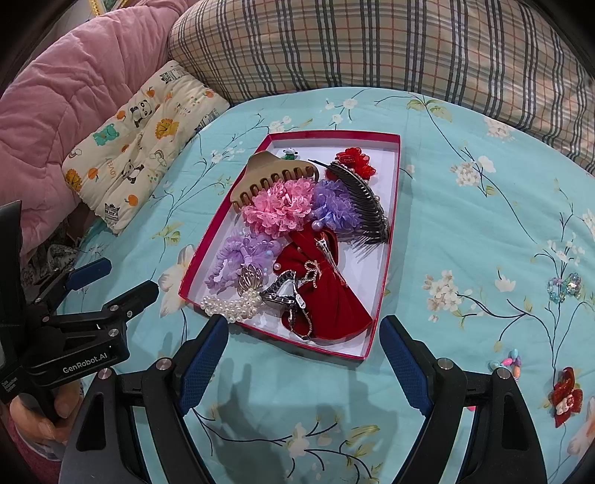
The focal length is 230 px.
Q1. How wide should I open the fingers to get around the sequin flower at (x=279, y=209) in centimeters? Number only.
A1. 7.7

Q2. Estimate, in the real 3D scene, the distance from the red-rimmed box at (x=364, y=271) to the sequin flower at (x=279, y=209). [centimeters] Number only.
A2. 11.0

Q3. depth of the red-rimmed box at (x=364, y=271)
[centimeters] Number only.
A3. 22.0

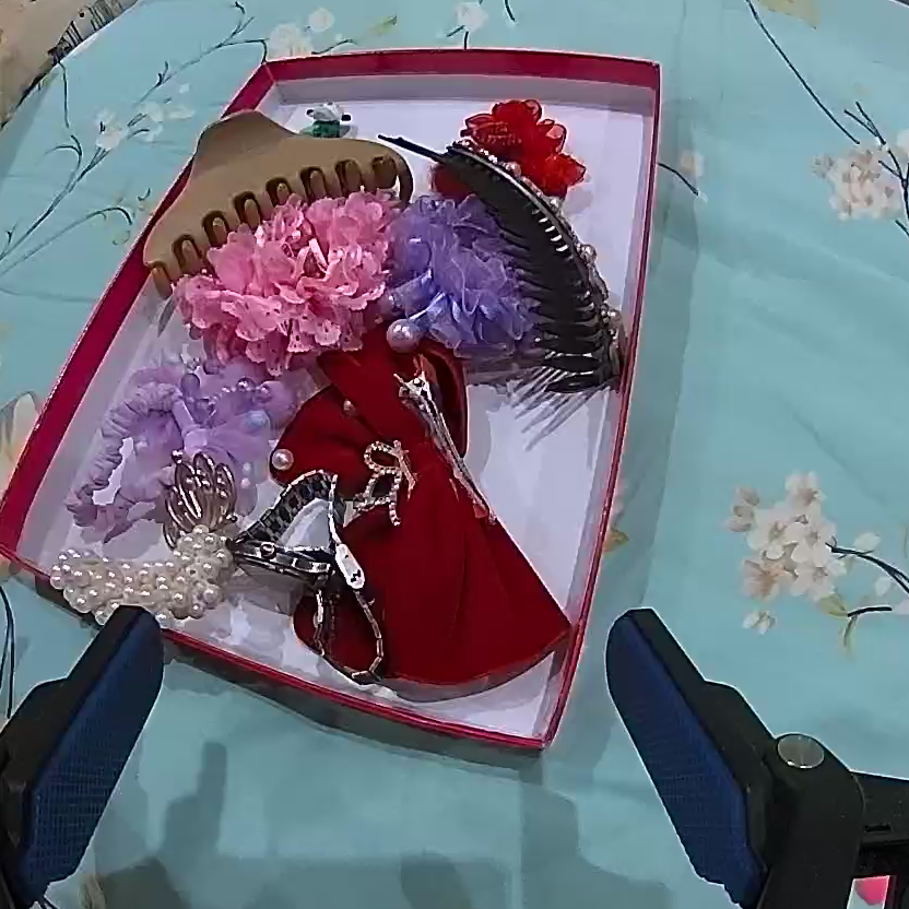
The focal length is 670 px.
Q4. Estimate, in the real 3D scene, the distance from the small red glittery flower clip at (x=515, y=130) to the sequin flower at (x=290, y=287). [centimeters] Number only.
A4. 11.9

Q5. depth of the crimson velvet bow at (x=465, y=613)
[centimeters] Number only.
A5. 18.2

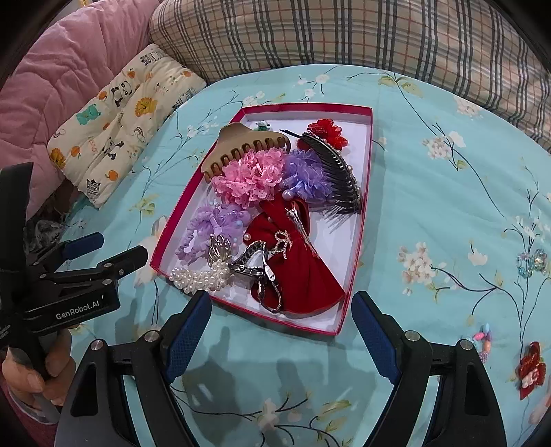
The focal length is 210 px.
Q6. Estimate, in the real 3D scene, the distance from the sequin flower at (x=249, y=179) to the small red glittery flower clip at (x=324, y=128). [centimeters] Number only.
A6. 11.9

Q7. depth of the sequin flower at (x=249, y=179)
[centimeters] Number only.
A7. 21.5

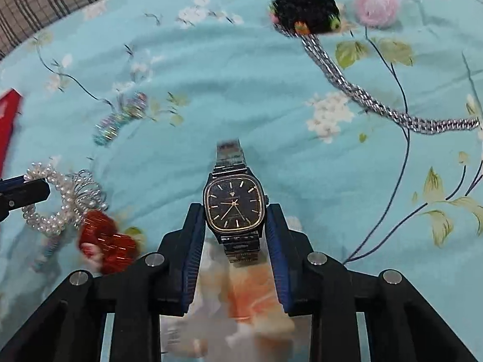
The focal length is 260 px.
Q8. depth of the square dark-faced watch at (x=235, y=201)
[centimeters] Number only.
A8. 11.6

